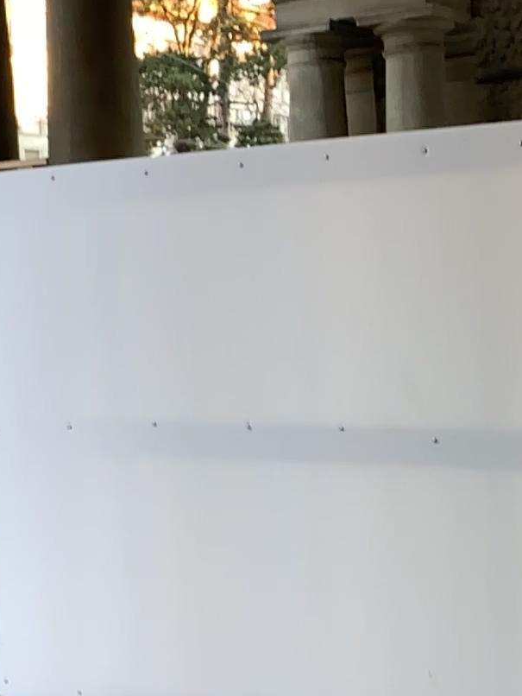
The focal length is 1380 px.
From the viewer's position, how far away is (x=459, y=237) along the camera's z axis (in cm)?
440

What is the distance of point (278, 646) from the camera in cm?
487

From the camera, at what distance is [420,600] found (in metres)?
4.56

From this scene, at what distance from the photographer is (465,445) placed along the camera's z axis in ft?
14.6

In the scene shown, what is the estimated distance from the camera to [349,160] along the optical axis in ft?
15.0

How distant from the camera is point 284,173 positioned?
4.73 meters

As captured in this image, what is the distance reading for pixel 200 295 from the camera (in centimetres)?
495
